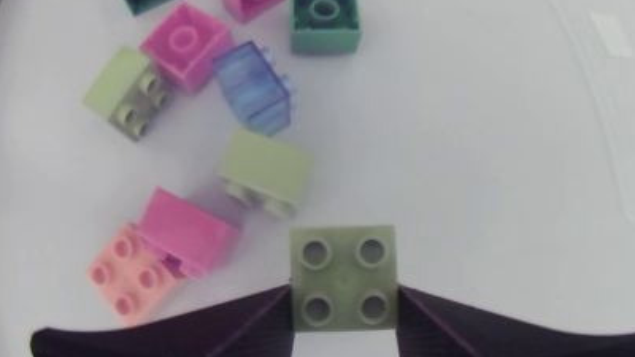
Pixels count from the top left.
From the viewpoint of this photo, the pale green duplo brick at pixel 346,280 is 98 millimeters away.
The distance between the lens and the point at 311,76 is 169 millimeters.
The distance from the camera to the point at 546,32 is 188 millimeters.
